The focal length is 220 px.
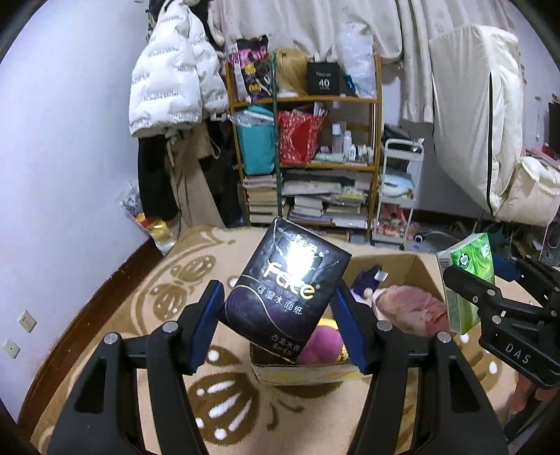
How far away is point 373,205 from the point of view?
101.9 centimetres

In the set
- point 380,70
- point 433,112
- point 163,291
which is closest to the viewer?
point 163,291

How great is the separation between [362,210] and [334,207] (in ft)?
0.528

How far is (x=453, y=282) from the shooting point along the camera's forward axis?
11.7 cm

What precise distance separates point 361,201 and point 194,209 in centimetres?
89.2

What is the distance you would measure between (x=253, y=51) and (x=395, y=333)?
3.480 feet

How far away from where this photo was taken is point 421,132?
3.128 ft

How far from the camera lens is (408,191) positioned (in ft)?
3.023

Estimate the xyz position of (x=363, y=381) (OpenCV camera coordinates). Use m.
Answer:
(0.125, 0.220, 0.235)

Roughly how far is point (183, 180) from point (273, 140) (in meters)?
0.498

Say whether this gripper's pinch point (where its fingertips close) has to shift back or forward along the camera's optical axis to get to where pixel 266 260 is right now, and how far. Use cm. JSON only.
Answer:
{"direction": "back", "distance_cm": 2.4}

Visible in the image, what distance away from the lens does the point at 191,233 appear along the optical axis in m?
0.619

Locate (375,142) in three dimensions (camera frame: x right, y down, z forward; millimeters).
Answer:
(470, -411, 894)

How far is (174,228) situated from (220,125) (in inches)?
24.61

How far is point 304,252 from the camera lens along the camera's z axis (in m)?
0.107

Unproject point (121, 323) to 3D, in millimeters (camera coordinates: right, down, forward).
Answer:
(-329, 202, 335)

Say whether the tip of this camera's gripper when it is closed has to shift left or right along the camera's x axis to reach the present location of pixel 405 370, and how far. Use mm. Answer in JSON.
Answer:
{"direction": "right", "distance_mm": 42}

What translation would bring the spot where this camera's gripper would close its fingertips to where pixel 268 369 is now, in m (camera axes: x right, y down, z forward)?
(-0.008, 0.107, 0.052)

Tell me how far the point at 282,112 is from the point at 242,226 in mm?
699

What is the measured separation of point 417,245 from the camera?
1.054 meters

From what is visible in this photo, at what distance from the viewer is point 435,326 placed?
0.570 feet

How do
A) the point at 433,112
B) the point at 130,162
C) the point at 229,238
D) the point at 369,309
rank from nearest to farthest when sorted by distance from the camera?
the point at 369,309 < the point at 229,238 < the point at 433,112 < the point at 130,162

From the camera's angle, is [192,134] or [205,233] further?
[192,134]

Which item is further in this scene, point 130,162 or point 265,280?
point 130,162

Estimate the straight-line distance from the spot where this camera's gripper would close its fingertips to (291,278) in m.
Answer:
0.030

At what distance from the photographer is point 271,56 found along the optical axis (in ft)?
2.525

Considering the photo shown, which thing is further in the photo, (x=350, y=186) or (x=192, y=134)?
(x=350, y=186)
